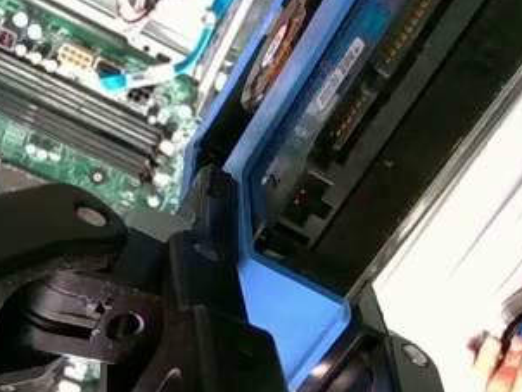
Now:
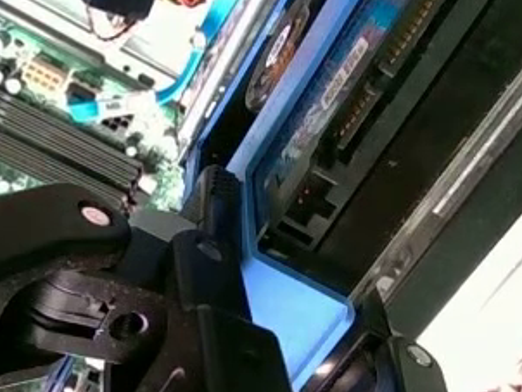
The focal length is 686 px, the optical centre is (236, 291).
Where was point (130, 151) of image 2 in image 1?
[151, 119]
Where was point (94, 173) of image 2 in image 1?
[119, 140]
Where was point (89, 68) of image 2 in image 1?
[114, 48]
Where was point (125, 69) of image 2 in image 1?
[145, 49]
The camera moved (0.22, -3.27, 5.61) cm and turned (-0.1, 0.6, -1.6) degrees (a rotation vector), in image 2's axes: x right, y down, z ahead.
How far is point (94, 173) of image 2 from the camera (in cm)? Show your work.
In image 1: (119, 140)
Lens distortion: small
Without the rotation = (119, 140) rotated by (0.1, -0.6, 1.6) degrees = (116, 135)
Shift in y = 135 - 173 = -38 px
Pixels from centre = 135 - 291 = -156 px
Depth = (focal length * move down - pixels from centre * move ahead) / shift = (686 * (-3.27) - (-156) * 5.61) / (-38) = (-2243.22 - (-875.16)) / (-38) = -1368.06 / (-38) = 36.0 cm
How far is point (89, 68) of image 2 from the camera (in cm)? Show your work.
In image 1: (114, 48)
Lens distortion: small
Without the rotation = (114, 48) rotated by (0.1, -0.6, 1.6) degrees = (113, 43)
Shift in y = 43 - 68 = -25 px
Pixels from centre = 43 - 291 = -248 px
Depth = (focal length * move down - pixels from centre * move ahead) / shift = (686 * (-3.27) - (-248) * 5.61) / (-25) = (-2243.22 - (-1391.28)) / (-25) = -851.94 / (-25) = 34.1 cm
